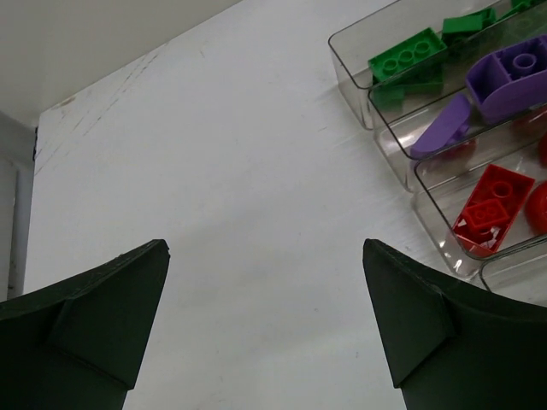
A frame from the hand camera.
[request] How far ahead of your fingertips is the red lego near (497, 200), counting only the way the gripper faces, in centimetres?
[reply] Around 7.0 cm forward.
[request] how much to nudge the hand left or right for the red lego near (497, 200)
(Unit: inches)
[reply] 6.4 in right, roughly.
